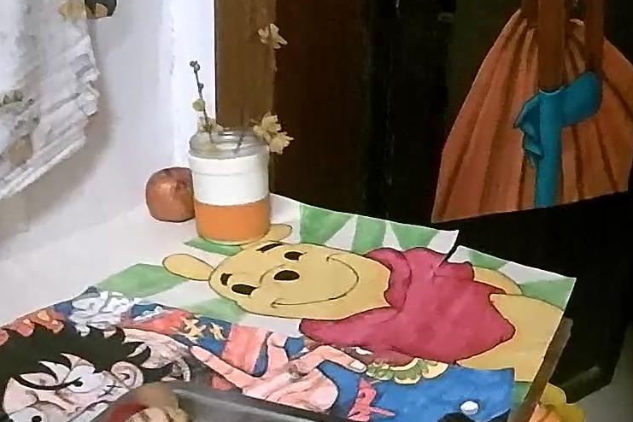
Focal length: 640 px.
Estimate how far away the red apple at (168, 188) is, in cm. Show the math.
Actual span ≈ 6.2 cm
Edges: (167, 168), (170, 222)
Span in the image = √((170 − 167)² + (222 − 168)²) = 54 px
Depth = focal length × actual span ÷ span in the image = 640 × 6.2 ÷ 54 = 73.5 cm
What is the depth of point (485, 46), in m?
0.890
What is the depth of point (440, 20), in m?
0.839
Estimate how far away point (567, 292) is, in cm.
53.5
